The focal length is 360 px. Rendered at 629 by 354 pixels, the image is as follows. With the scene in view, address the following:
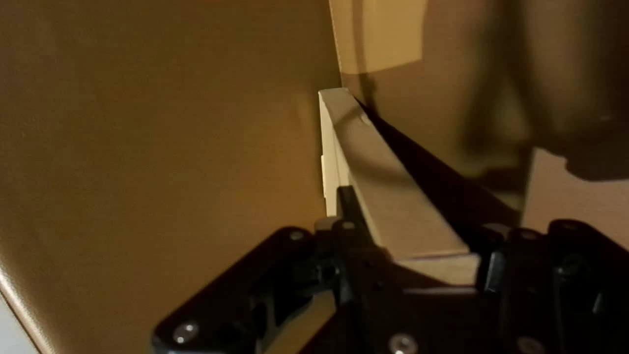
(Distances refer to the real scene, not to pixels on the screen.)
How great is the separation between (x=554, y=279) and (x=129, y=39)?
0.783 ft

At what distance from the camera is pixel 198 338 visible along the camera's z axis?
79 millimetres

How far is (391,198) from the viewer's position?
0.147 metres

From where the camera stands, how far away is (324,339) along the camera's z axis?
0.082 metres

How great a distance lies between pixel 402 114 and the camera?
10.61 inches

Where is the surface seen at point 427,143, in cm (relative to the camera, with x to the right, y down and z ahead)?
(7.9, -2.5, 25.7)

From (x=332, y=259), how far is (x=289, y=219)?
0.210 m

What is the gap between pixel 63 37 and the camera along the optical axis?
195 millimetres

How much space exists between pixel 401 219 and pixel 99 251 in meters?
0.199

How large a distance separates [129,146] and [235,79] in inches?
3.40

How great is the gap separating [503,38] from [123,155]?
23.0cm

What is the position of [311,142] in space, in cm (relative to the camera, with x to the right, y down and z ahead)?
(-0.4, -3.2, 32.4)

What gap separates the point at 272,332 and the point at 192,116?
0.186m

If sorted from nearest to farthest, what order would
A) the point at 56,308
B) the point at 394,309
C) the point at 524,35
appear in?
the point at 394,309 < the point at 524,35 < the point at 56,308

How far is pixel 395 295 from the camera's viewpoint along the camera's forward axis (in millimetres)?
85

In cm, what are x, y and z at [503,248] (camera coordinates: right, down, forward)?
(5.9, 2.2, 11.3)

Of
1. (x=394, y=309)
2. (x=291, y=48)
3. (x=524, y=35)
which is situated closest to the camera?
(x=394, y=309)

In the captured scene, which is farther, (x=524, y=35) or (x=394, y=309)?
(x=524, y=35)

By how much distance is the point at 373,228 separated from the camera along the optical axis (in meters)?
0.130

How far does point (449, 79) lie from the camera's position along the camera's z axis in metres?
0.222

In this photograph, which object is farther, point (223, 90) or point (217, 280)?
point (223, 90)

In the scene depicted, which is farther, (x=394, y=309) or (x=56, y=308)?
(x=56, y=308)

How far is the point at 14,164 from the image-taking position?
0.195 meters
